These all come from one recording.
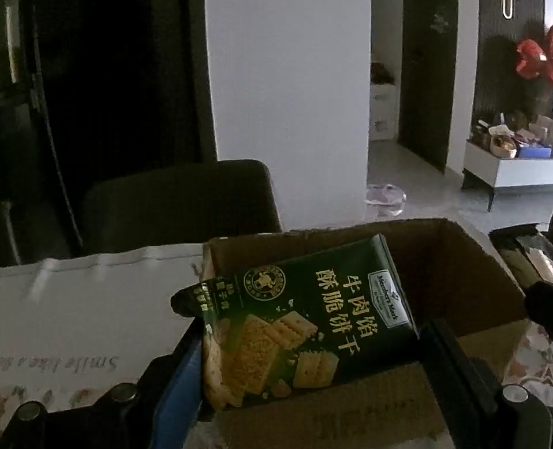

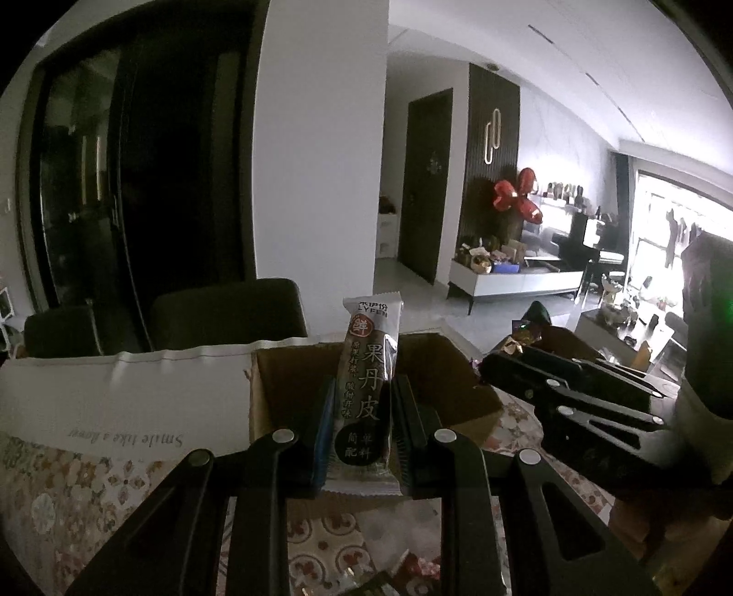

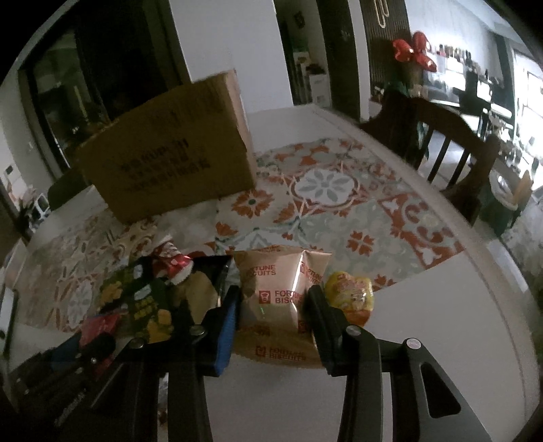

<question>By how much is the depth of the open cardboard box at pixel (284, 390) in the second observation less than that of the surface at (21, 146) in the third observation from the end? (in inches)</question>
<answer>36.1 inches</answer>
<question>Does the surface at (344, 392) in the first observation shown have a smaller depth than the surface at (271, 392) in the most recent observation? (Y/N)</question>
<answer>N</answer>
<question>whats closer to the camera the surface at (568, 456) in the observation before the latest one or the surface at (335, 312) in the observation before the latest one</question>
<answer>the surface at (568, 456) in the observation before the latest one</answer>
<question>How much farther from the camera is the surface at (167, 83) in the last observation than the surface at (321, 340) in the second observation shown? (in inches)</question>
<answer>16.5 inches</answer>
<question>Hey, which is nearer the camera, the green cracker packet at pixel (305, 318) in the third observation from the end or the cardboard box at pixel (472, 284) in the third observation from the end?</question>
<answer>the green cracker packet</answer>
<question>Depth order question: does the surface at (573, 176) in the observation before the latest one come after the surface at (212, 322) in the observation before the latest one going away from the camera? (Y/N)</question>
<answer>Y</answer>
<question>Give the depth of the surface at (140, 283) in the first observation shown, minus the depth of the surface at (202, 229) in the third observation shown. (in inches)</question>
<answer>10.9 inches</answer>
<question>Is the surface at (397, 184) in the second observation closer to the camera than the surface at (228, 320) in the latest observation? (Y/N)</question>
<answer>N</answer>
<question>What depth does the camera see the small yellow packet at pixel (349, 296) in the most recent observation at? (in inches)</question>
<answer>approximately 5.1 inches</answer>
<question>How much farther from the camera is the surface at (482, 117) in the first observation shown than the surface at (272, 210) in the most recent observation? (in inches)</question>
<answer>74.6 inches</answer>
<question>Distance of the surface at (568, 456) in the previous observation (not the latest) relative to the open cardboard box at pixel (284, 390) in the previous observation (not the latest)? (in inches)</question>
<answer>approximately 12.1 inches</answer>
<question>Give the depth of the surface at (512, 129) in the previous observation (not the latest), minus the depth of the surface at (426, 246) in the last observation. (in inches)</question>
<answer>72.6 inches</answer>
